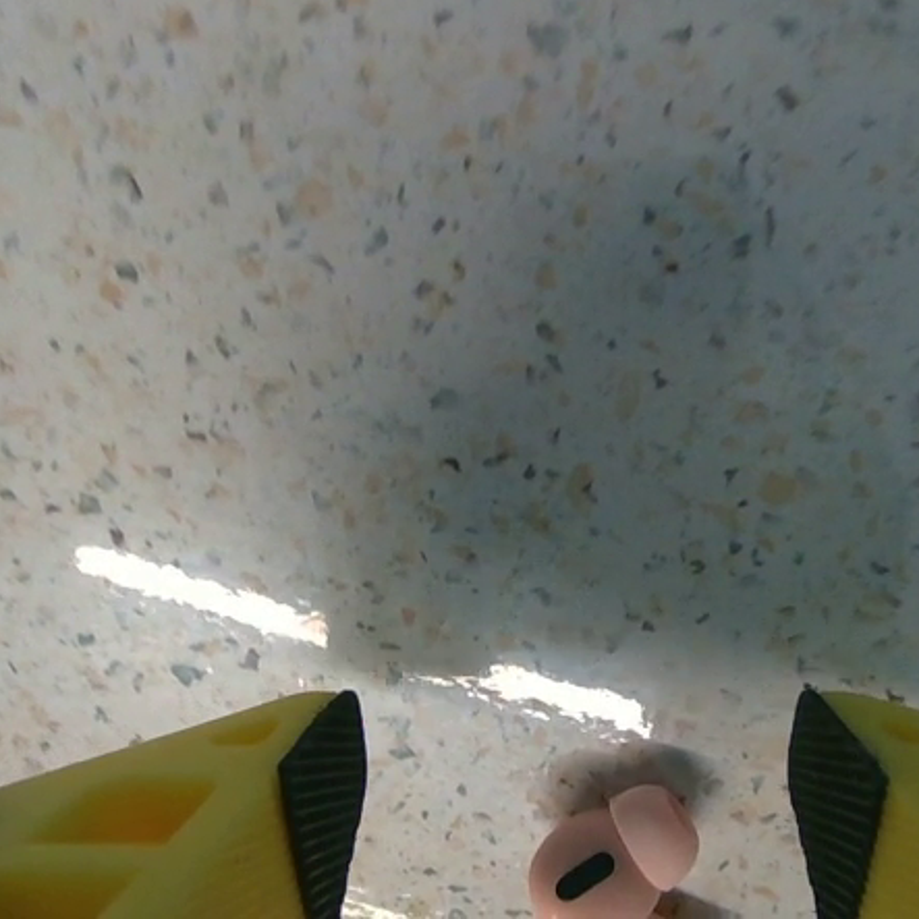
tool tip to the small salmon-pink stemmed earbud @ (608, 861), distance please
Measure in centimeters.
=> 2.3 centimeters
